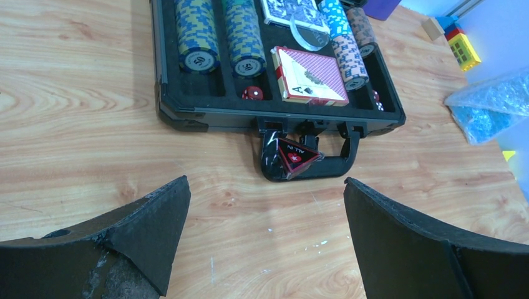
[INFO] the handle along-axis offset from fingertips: 11.1 cm
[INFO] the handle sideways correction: 7.8 cm to the right
